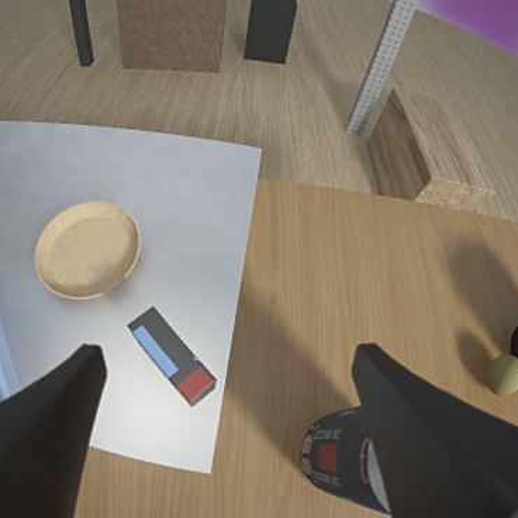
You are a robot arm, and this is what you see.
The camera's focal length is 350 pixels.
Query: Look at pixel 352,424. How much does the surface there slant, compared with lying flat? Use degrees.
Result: 90°.
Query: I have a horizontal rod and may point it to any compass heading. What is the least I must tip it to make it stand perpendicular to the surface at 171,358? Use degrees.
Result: 90°.
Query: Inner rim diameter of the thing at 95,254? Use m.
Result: 0.09 metres.
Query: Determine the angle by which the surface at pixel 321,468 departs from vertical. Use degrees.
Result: 0°.
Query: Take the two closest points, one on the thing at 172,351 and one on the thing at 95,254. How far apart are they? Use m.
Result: 0.04 metres.
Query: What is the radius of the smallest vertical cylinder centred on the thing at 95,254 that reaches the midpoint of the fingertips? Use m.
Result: 0.17 metres.
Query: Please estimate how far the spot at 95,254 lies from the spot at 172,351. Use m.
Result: 0.13 metres.
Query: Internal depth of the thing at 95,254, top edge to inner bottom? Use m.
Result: 0.01 metres.
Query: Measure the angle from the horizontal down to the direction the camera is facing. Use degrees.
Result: 60°.
